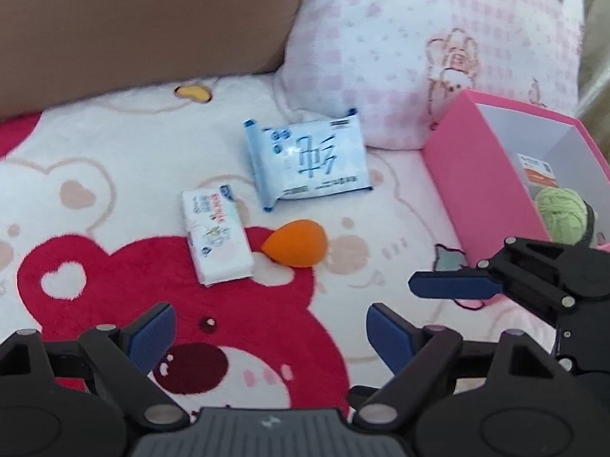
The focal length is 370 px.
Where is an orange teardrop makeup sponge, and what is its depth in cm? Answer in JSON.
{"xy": [295, 245], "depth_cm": 29.0}
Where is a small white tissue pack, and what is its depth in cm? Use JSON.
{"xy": [218, 237], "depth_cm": 28.1}
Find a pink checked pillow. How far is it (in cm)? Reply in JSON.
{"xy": [436, 19], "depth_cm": 33.9}
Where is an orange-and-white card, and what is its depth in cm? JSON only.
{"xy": [536, 169], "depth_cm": 40.6}
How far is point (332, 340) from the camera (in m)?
0.277
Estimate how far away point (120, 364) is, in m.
0.077
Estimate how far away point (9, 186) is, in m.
0.272
